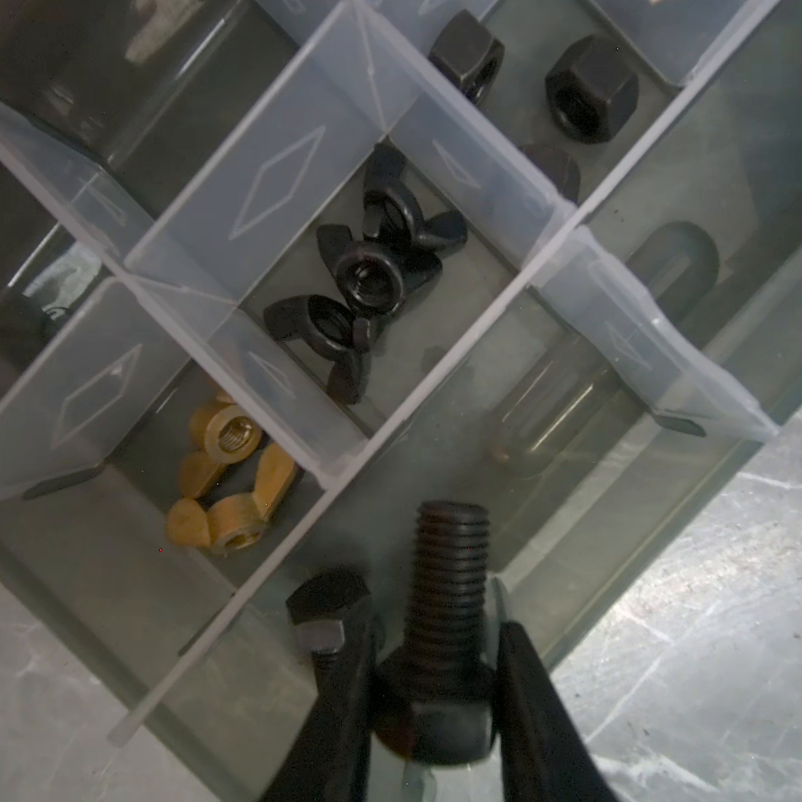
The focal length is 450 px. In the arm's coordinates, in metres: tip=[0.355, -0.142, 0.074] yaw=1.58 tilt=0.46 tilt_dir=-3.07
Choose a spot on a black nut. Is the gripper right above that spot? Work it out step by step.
Black nut: pixel (593, 81)
Going straight down, the gripper lands at: (432, 652)
Offset right in the picture ≈ 0.043 m
Offset up in the picture ≈ 0.129 m
Picture right, in the arm's axes = (cos(yaw), sin(yaw)) = (cos(1.58), sin(1.58)) = (-0.009, 1.000)
Picture up, in the arm's axes = (-sin(yaw), cos(yaw)) = (-1.000, -0.009)
Move = offset right × picture right + offset up × picture up = 0.043 × (-0.009, 1.000) + 0.129 × (-1.000, -0.009) = (-0.129, 0.042) m
Target = tip + move = (0.355, -0.142) + (-0.129, 0.042) = (0.226, -0.100) m
Distance to move = √((-0.129)² + 0.042²) = 0.136 m
Lined up (within 0.02 m)? 0.136 ≥ 0.02, so no
